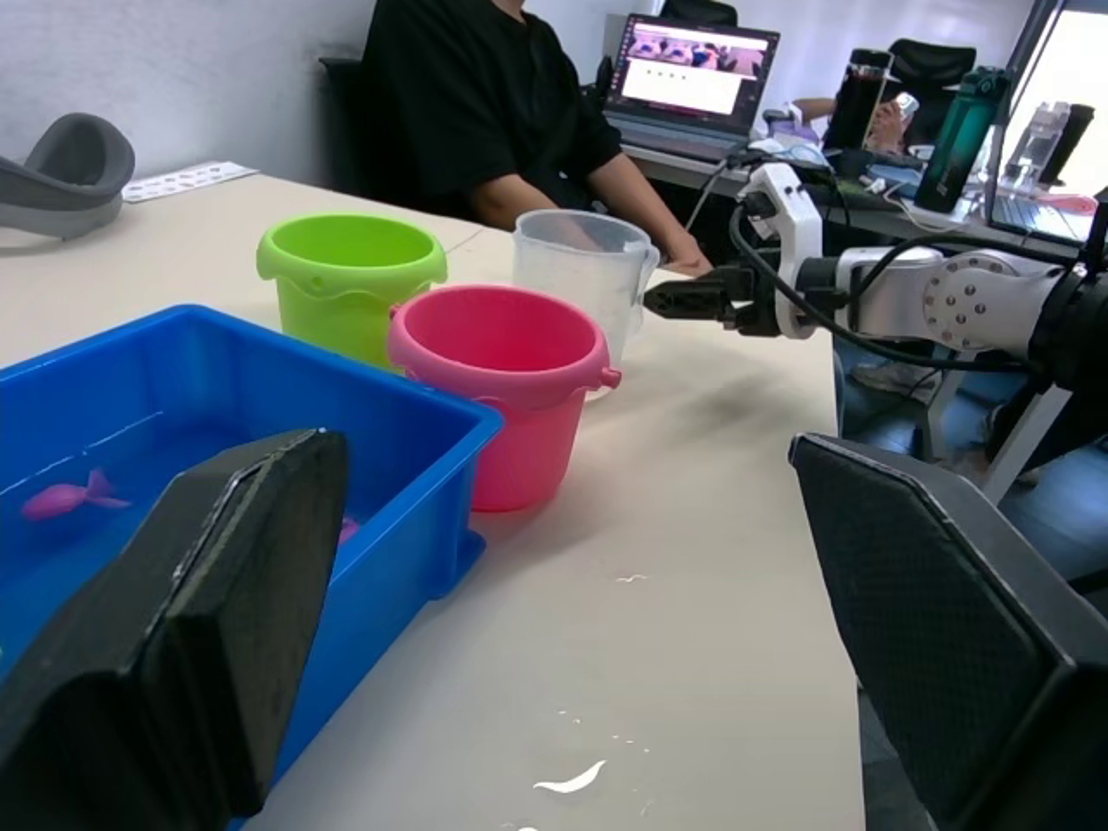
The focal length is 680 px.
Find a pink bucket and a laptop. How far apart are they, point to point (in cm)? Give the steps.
Pink bucket: pixel (516, 350), depth ≈ 42.5 cm
Laptop: pixel (682, 64), depth ≈ 140.3 cm
Difference in the image plane ≈ 74.8 cm
Depth difference = 140.3 - 42.5 = 97.8 cm
Distance = √(difference in the image plane² + depth difference²) = √(74.8² + 97.8²) = 123.1 cm
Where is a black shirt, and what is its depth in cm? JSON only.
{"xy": [471, 87], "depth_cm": 99.3}
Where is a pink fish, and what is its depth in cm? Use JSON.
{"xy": [59, 501], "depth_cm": 30.5}
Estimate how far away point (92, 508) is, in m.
0.328
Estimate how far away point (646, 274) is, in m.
0.477
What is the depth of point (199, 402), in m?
0.379
